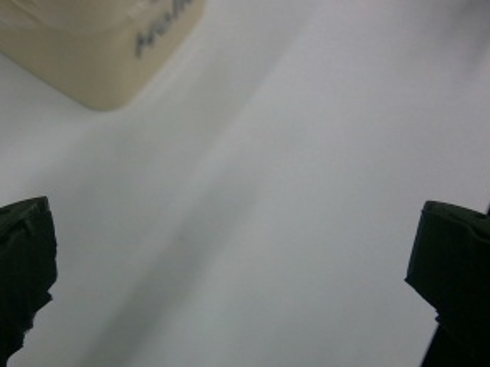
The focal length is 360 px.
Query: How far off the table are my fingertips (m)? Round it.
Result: 0.13m
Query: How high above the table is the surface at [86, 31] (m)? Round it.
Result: 0.09m
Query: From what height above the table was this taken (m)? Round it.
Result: 0.24m
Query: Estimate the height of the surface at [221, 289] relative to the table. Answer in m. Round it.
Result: 0.00m
